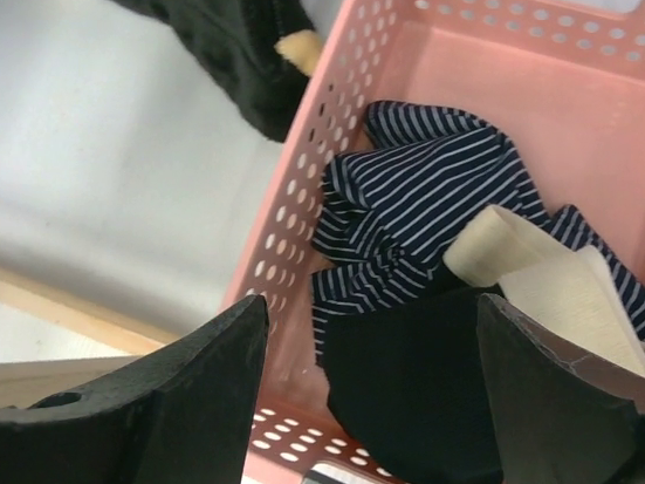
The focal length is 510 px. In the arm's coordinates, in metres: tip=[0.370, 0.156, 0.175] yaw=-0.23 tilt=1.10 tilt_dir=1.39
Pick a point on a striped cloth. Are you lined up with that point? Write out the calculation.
Striped cloth: at (407, 191)
Where the gripper would land, going straight down: (394, 322)
Offset right in the picture ≈ 0.008 m
Offset up in the picture ≈ 0.067 m
Picture right, in the arm's axes = (cos(yaw), sin(yaw)) = (cos(-0.23), sin(-0.23)) = (0.974, -0.228)
Picture up, in the arm's axes = (-sin(yaw), cos(yaw)) = (0.228, 0.974)
Move = offset right × picture right + offset up × picture up = 0.008 × (0.974, -0.228) + 0.067 × (0.228, 0.974) = (0.023, 0.063) m
Target = tip + move = (0.370, 0.156) + (0.023, 0.063) = (0.393, 0.219) m
Distance to move = √(0.023² + 0.063²) = 0.067 m
Lined up (within 0.02 m)? 0.067 ≥ 0.02, so no
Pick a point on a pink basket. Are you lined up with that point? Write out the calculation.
Pink basket: at (628, 97)
Where the gripper would land, going straight down: (394, 322)
Offset right in the picture ≈ 0.145 m
Offset up in the picture ≈ 0.143 m
Picture right, in the arm's axes = (cos(yaw), sin(yaw)) = (cos(-0.23), sin(-0.23)) = (0.974, -0.228)
Picture up, in the arm's axes = (-sin(yaw), cos(yaw)) = (0.228, 0.974)
Move = offset right × picture right + offset up × picture up = 0.145 × (0.974, -0.228) + 0.143 × (0.228, 0.974) = (0.174, 0.106) m
Target = tip + move = (0.370, 0.156) + (0.174, 0.106) = (0.544, 0.262) m
Distance to move = √(0.174² + 0.106²) = 0.204 m
Lined up (within 0.02 m)? 0.204 ≥ 0.02, so no
